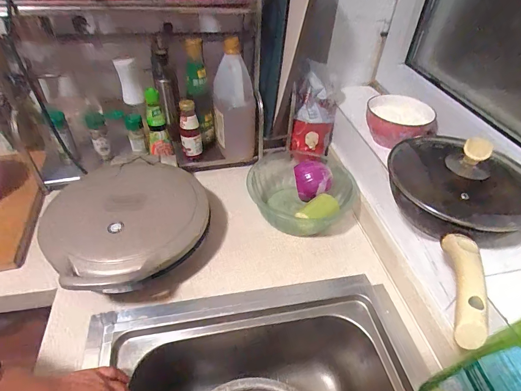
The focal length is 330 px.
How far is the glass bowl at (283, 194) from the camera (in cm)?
73.0
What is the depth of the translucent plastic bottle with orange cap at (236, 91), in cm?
76.5
